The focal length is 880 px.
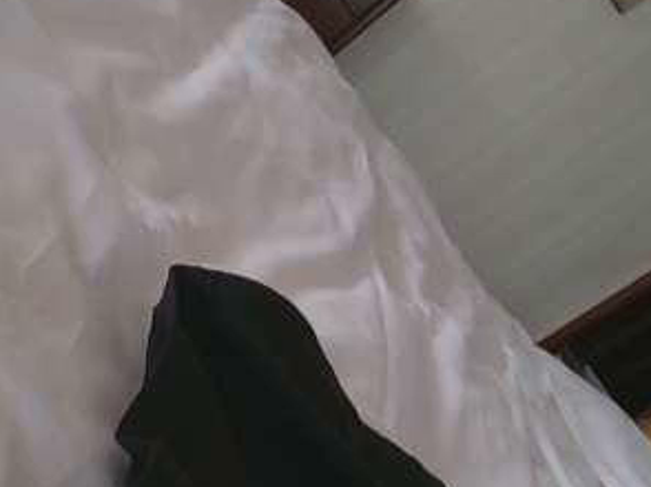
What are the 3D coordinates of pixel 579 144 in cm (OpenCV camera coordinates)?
(96.7, -36.7, 361.0)

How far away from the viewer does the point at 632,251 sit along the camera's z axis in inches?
147.51

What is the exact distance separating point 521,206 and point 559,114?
14.88 inches

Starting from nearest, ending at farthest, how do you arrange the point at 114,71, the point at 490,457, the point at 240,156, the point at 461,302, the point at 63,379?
the point at 63,379
the point at 114,71
the point at 240,156
the point at 490,457
the point at 461,302

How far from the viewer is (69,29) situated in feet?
1.51

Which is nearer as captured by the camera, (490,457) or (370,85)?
(490,457)

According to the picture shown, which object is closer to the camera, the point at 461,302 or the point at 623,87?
the point at 461,302

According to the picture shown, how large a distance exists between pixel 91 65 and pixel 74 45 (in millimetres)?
14

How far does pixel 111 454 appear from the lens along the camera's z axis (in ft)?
0.83

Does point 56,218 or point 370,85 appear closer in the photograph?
point 56,218

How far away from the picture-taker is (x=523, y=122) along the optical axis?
11.734ft

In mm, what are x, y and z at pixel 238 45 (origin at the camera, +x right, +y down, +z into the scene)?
(-85, -187, 861)

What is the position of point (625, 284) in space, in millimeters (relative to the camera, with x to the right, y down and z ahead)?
(1227, 181, 3794)

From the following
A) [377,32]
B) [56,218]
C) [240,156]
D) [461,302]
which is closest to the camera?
[56,218]

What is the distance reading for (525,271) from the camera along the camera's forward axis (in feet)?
12.35

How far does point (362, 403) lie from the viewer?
0.48 meters

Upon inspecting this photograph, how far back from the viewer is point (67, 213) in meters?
0.32

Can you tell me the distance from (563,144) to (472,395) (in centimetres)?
302.3

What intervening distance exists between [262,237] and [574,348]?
339.5 cm

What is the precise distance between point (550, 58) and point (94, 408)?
3442mm

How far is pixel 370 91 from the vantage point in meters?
3.52

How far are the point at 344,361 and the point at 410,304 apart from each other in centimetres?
27.8

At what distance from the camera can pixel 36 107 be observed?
34.4cm
